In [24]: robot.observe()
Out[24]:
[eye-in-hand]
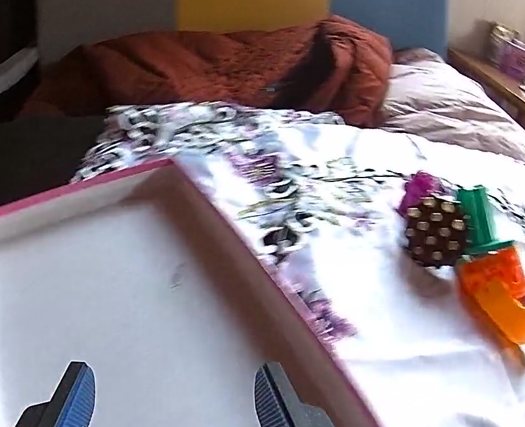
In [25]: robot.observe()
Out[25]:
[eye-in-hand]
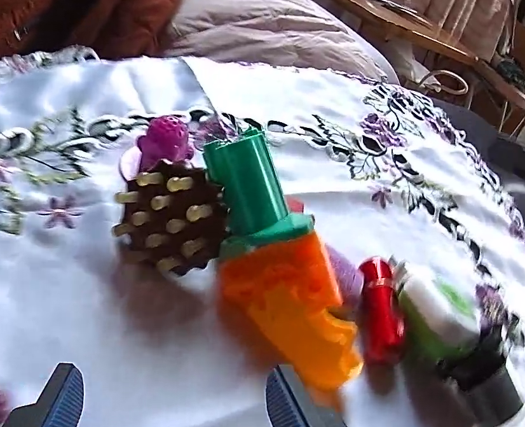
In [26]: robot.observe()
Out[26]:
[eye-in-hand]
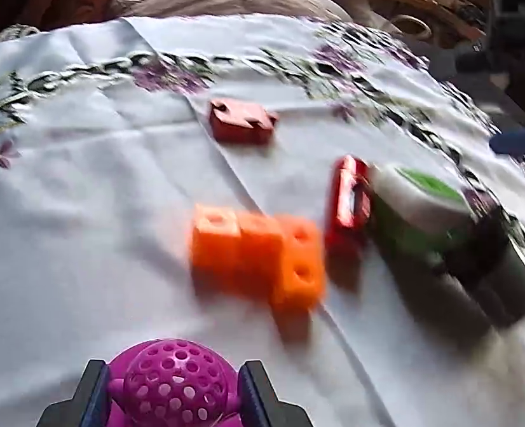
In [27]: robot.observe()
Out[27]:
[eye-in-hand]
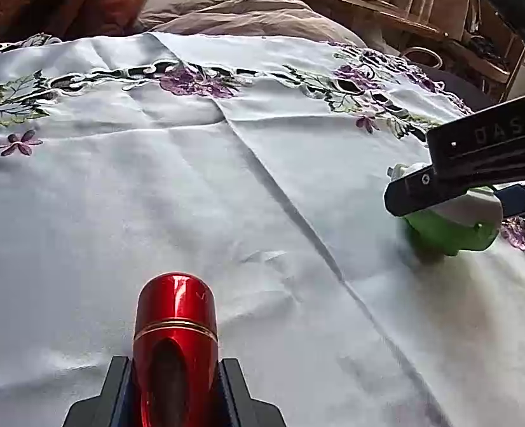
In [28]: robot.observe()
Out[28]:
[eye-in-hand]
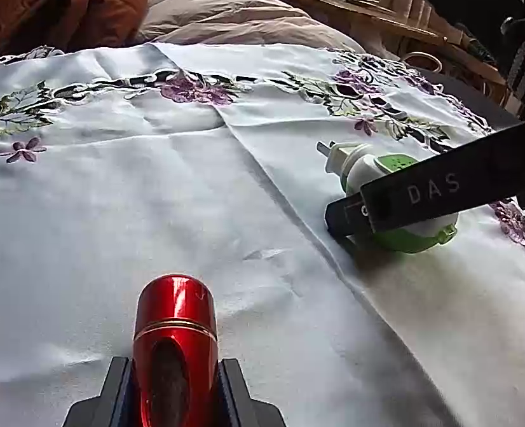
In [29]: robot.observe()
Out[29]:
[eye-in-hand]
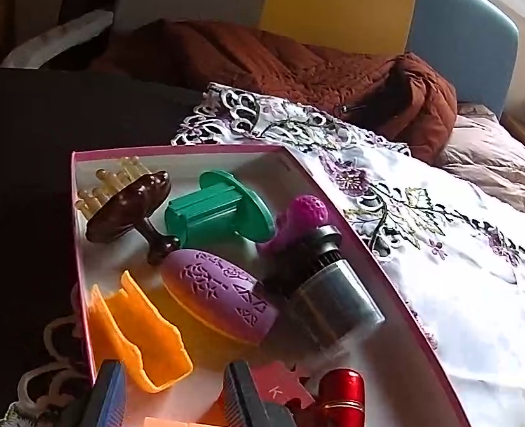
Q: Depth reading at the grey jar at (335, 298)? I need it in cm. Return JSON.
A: {"value_cm": 21.2}
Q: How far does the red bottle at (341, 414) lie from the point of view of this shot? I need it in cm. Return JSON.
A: {"value_cm": 17.3}
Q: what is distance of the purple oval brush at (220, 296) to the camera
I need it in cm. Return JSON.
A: {"value_cm": 20.6}
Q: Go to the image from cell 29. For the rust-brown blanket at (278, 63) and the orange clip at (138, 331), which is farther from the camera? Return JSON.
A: {"value": "rust-brown blanket"}
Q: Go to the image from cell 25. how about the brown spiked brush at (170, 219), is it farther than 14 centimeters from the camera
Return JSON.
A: {"value": true}
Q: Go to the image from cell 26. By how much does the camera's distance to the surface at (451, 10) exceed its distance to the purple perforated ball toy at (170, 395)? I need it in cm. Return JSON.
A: {"value_cm": 131.6}
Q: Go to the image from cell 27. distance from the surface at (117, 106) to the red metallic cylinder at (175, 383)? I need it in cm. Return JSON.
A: {"value_cm": 20.8}
